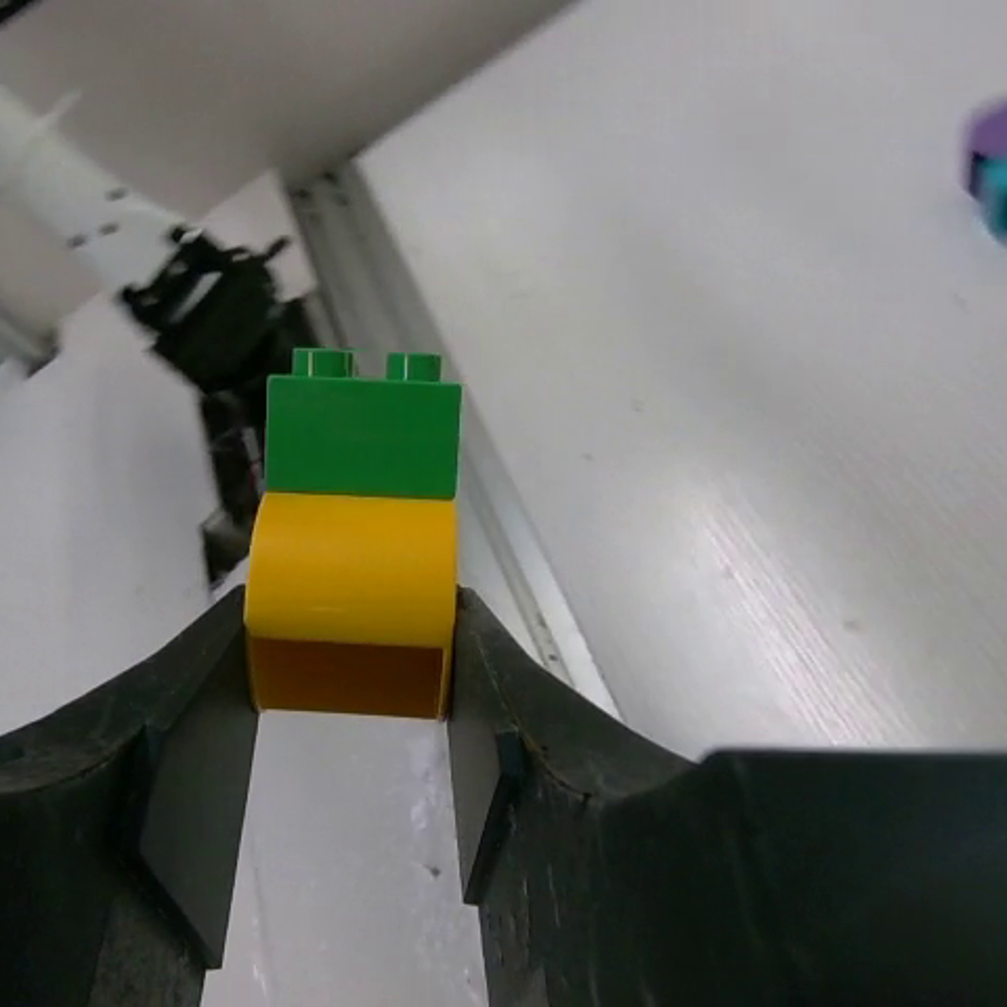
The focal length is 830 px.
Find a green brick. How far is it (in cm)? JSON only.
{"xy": [347, 435], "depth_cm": 13.5}
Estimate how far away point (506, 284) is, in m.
0.560
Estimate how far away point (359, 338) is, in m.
0.610
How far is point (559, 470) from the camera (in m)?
0.470
